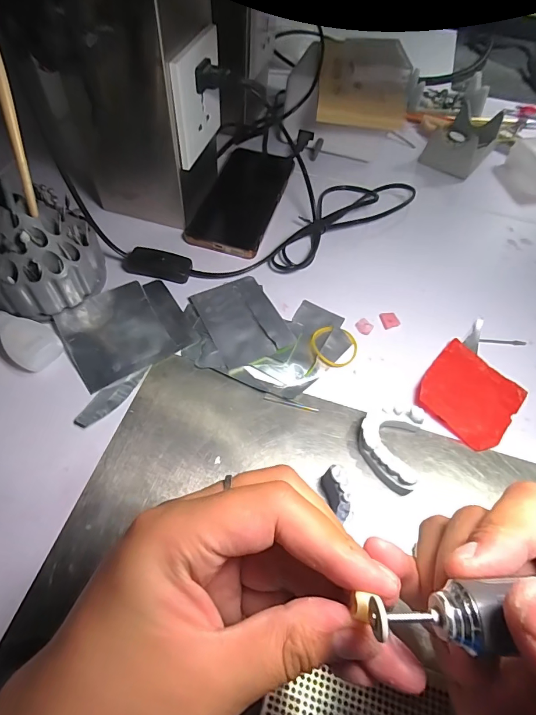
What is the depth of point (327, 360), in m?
0.340
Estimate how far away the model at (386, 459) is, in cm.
28.9
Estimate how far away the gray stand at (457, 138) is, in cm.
50.1
